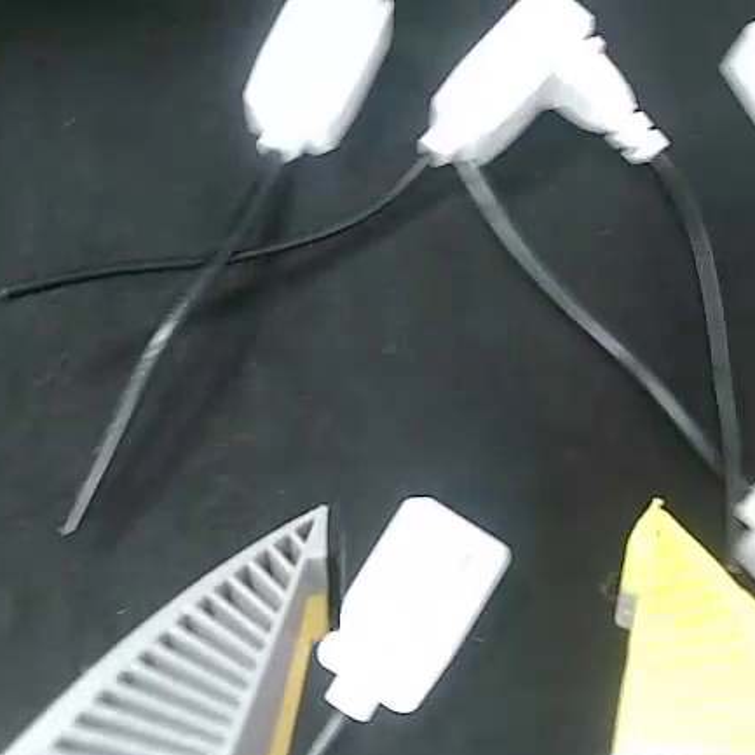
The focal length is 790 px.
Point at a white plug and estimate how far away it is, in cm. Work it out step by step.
Location: (414, 602)
Opposite edges: (345, 713), (465, 519)
Size in the image = sqrt((465 - 345)^2 + (713 - 519)^2) = 228 px
Physical size ≈ 5.9 cm
Depth = focal length * physical size / size in the image = 790 * 5.9 / 228 = 20.4 cm
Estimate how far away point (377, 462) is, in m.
0.227
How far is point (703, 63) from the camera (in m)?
0.268
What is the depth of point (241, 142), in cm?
25.4
